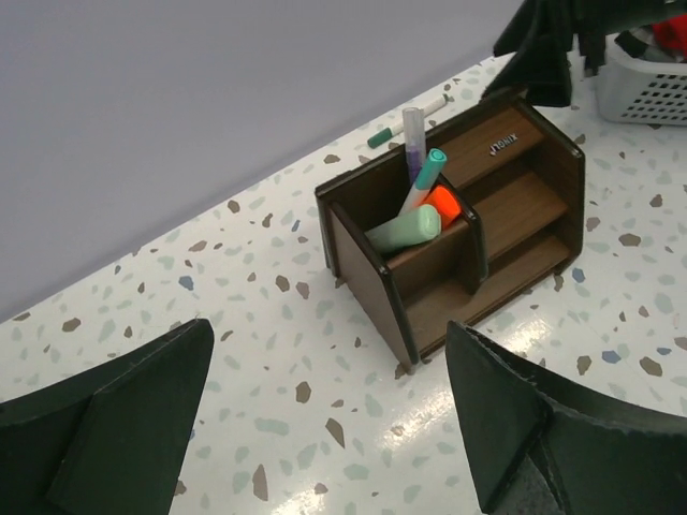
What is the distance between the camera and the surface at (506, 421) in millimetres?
93
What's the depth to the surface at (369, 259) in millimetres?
283
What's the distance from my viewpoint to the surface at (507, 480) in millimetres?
92
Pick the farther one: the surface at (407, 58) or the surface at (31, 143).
surface at (407, 58)
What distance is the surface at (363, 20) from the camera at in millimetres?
431
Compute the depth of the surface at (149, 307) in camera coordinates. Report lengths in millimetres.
429
